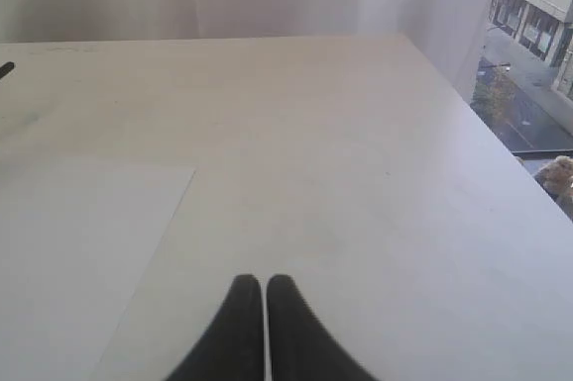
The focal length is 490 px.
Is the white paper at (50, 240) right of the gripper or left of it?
My answer: left.
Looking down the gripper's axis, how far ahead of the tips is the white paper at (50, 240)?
Estimated 22.2 cm.
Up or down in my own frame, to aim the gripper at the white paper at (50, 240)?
Move the gripper down.
